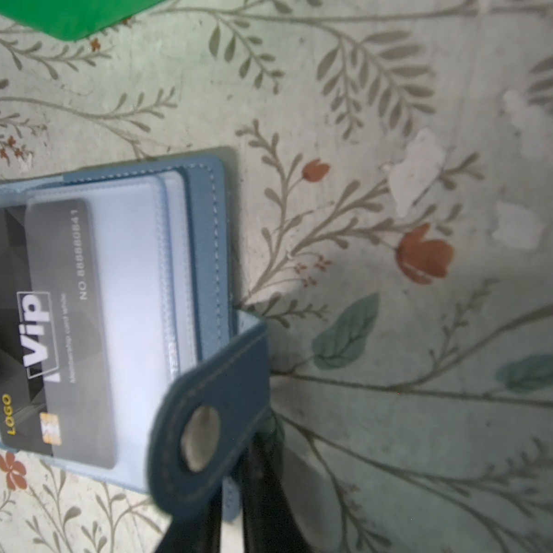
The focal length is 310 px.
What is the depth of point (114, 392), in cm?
10.2
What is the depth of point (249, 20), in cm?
8.2
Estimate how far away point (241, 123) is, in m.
0.09
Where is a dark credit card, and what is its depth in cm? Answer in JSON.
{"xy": [32, 243], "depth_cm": 10.4}
